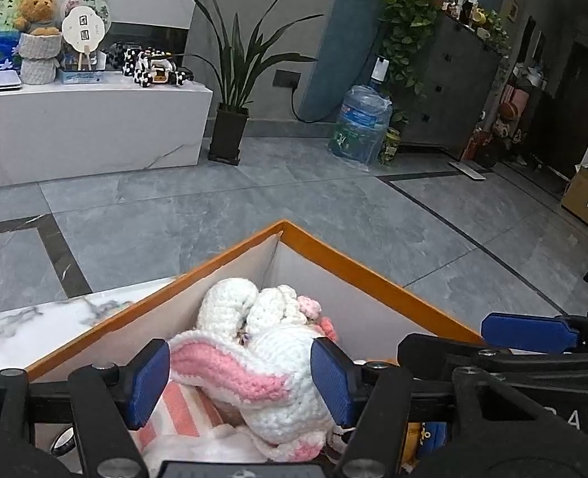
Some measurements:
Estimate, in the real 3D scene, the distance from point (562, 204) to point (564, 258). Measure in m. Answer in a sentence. They're about 1.70 m apart.
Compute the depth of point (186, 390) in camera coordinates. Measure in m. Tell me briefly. About 0.20 m from the camera.
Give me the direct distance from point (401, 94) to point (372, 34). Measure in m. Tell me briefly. Roughly 0.38 m in a straight line.
